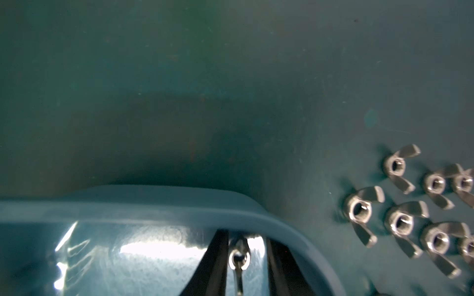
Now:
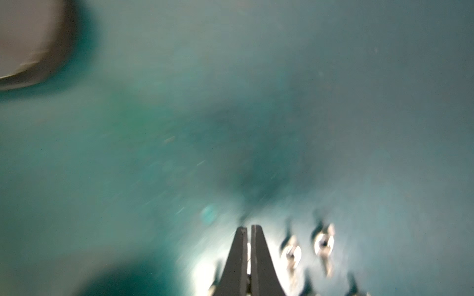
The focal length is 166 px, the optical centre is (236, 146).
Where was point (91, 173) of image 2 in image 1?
[253, 21]
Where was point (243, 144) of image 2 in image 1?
[423, 66]
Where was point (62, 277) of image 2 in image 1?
[189, 128]
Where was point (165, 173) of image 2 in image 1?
[343, 59]
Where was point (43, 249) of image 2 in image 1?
[166, 85]
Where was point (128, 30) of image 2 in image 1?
out of view
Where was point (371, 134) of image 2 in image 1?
out of view
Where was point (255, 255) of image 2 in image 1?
moved
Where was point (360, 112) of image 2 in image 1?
out of view
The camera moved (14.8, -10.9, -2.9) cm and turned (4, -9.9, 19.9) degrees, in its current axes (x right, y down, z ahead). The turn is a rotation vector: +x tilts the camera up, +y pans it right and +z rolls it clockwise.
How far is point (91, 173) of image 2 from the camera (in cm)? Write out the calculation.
Match in image 1: (253, 21)
Lens distortion: small, but non-square pixels can throw off triangulation
Depth by eye ~ 16.2 cm
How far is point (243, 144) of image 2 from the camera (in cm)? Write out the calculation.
Match in image 1: (423, 66)
Lens distortion: small
With the camera's turn undone = (423, 66) rotated by (-4, 9.9, -19.9) degrees = (443, -10)
Disparity in x = 443 - 243 = 200 px
Pixels from centre = 443 - 236 = 207 px
Depth = (focal length * move right - pixels from centre * move ahead) / disparity = (166 * 14.8 - 207 * (-2.9)) / 200 = (2456.8 - (-600.3)) / 200 = 3057.1 / 200 = 15.3 cm
